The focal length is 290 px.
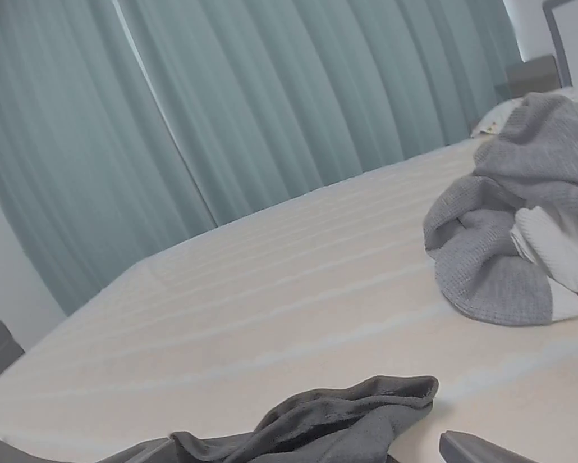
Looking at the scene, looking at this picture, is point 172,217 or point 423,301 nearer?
point 423,301

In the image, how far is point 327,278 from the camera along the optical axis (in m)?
0.32

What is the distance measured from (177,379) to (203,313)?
0.13 m

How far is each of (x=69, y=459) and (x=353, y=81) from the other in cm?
145.0

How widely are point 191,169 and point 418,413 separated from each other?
152.0cm

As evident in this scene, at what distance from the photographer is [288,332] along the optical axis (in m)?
0.25

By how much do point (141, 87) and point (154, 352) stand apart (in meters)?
1.49

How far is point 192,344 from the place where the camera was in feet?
0.98

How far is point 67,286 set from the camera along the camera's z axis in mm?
1862

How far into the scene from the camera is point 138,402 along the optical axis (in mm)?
226

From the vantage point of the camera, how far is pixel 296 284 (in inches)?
13.41

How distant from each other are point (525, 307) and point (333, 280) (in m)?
0.19

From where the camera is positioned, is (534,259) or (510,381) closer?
(510,381)

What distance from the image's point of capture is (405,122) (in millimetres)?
1251

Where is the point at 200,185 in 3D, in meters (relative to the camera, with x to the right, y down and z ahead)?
(-0.454, -0.243, 1.486)

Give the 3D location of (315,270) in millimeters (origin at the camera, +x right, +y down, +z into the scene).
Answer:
(33, 48, 357)

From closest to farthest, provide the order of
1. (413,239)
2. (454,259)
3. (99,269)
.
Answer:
(454,259) < (413,239) < (99,269)

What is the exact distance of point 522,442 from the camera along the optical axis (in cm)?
8.3

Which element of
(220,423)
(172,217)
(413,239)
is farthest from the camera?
(172,217)

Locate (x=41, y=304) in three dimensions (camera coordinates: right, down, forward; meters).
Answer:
(-1.956, 0.464, 1.818)

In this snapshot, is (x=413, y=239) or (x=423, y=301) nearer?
(x=423, y=301)

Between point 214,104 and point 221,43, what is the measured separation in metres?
0.29

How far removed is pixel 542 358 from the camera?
0.387ft
